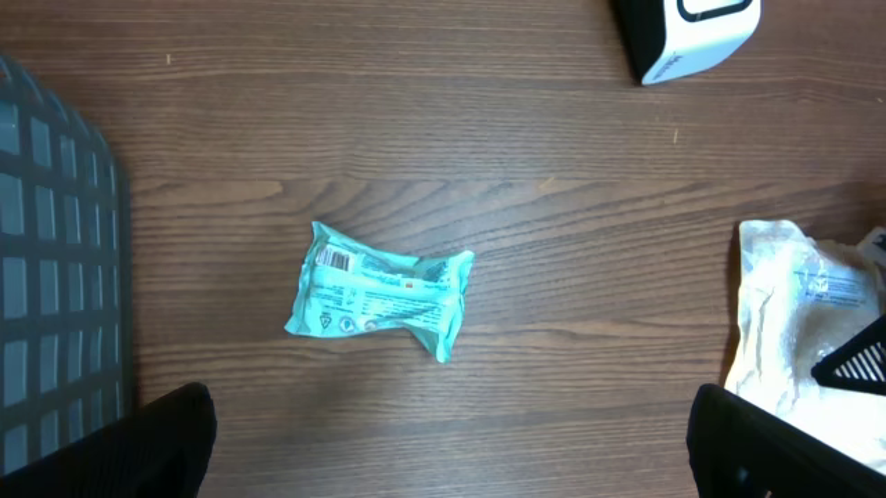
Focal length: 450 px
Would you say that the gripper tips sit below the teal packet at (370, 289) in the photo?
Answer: Yes.
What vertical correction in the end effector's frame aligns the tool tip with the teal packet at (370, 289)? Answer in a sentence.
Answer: Move 97 mm down.
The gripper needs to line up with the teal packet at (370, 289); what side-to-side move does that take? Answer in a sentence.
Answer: It's 54 mm left.
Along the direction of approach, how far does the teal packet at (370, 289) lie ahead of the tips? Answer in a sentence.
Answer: It's 210 mm.
